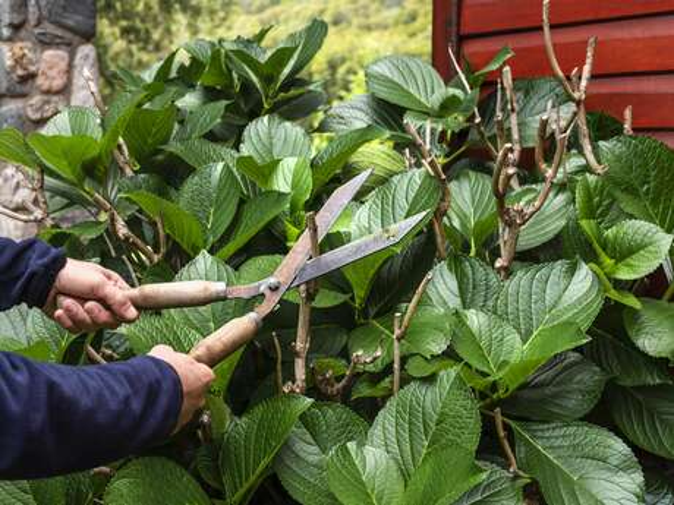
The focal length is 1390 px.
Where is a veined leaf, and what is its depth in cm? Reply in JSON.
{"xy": [427, 420], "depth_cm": 158.7}
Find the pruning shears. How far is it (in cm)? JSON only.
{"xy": [277, 280], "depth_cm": 165.0}
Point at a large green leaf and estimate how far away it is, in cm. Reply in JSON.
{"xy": [386, 215], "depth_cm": 183.0}
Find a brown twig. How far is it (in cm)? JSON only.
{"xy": [305, 313], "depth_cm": 167.6}
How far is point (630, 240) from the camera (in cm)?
178.8
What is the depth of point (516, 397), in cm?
171.3
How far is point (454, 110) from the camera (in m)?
2.255
